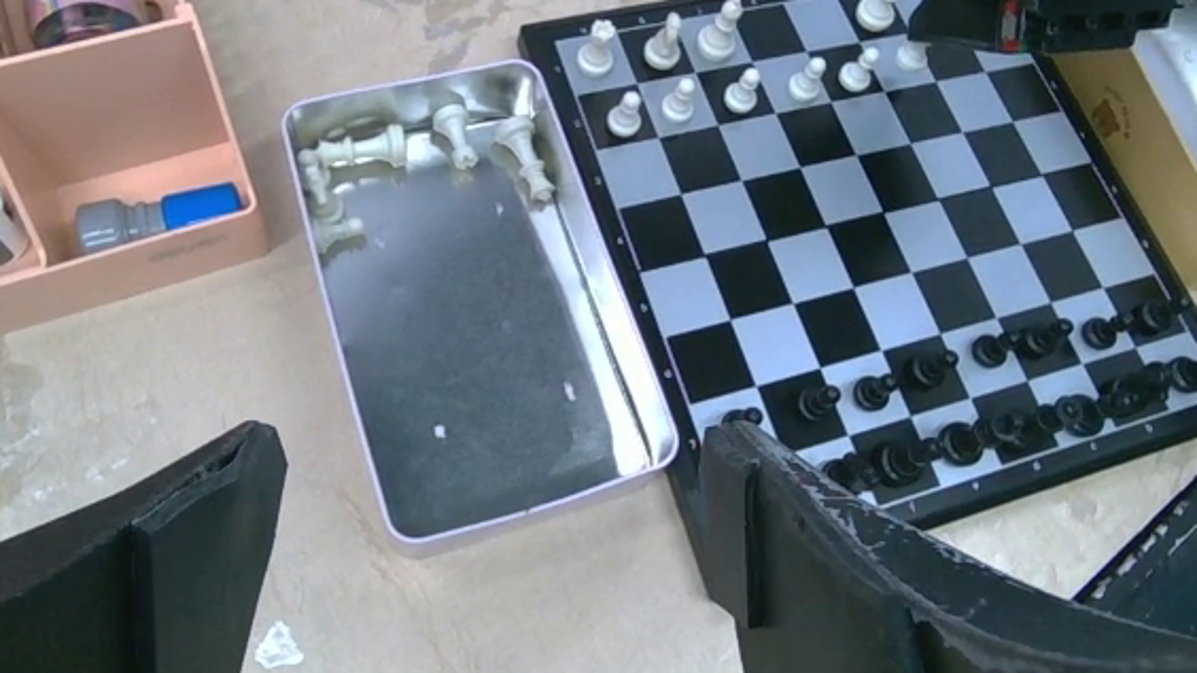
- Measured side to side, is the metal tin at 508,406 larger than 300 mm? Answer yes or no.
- no
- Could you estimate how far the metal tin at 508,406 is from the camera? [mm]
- It's about 393 mm away.
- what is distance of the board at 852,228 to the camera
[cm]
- The board at 852,228 sits about 43.3 cm away.
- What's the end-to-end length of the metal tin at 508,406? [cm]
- Approximately 19.5 cm.
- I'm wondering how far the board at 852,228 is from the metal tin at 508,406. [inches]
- Looks like 7.3 in.
